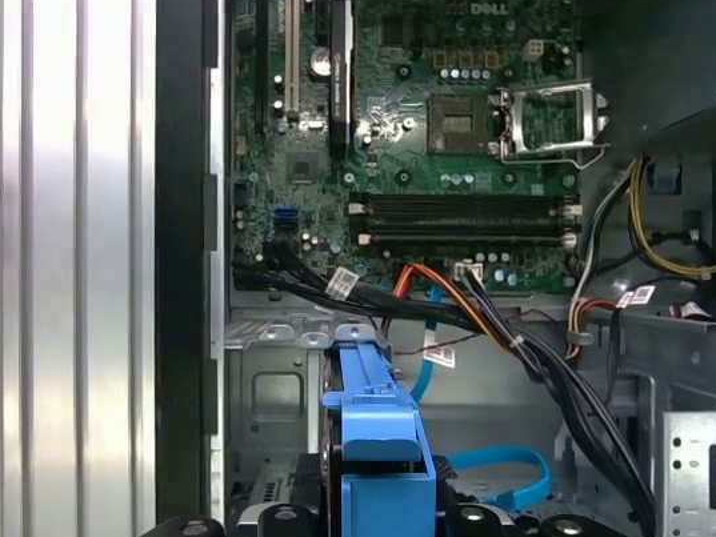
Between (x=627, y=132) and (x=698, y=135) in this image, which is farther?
(x=627, y=132)

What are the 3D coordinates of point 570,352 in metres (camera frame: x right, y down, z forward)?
(0.143, 0.057, 0.361)

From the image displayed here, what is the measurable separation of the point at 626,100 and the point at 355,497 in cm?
31.7

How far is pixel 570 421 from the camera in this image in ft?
0.933

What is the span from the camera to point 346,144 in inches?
12.03

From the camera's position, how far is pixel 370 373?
0.555 feet

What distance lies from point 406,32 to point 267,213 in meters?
0.162

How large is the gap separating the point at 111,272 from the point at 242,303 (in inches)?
3.99

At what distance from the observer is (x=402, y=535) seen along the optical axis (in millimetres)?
118

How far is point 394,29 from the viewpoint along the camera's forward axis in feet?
1.233

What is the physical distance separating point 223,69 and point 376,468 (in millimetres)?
175

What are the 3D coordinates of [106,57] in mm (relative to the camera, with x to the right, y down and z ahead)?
(-186, -156, 382)

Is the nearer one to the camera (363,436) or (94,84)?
(363,436)

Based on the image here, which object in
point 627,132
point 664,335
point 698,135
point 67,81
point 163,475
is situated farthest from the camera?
point 67,81

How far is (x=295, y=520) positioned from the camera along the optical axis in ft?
0.355

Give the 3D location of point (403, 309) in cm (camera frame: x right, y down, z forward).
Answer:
(2.6, 2.4, 31.2)

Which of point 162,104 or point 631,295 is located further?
point 631,295

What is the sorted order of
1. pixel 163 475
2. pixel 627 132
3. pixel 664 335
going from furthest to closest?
pixel 627 132
pixel 664 335
pixel 163 475

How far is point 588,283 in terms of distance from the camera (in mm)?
374

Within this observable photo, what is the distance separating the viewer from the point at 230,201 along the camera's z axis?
36.2cm

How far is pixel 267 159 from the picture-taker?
36.8cm

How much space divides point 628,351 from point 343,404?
249 millimetres

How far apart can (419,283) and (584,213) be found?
142 mm
